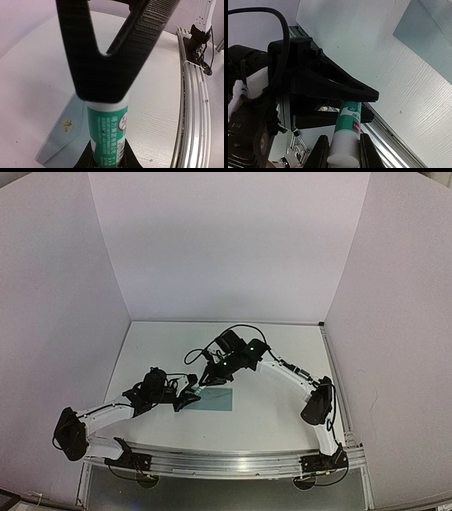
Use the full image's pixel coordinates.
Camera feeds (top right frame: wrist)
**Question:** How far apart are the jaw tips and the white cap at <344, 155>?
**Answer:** ~17 mm.

